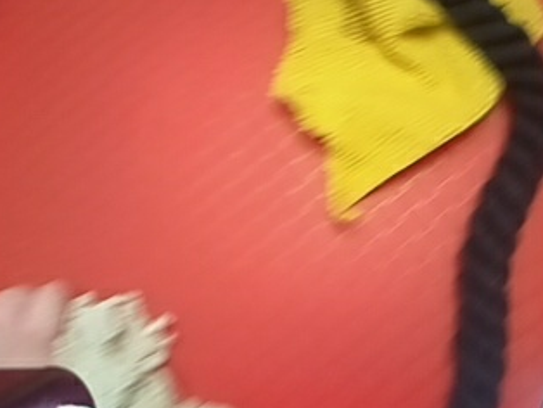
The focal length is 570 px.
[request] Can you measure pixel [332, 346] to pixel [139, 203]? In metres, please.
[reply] 0.096
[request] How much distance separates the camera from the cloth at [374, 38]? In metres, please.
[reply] 0.223
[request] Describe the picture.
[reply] A blurry view of a red textured surface with a piece of ribbed yellow fabric, a thick dark rope, and a pale crumpled item near the lower left corner.
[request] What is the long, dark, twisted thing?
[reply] It looks like a thick rope.
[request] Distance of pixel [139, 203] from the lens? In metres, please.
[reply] 0.233
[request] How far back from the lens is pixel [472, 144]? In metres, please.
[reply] 0.220
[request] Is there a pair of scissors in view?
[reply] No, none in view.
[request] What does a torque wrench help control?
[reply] How tightly a bolt is turned.
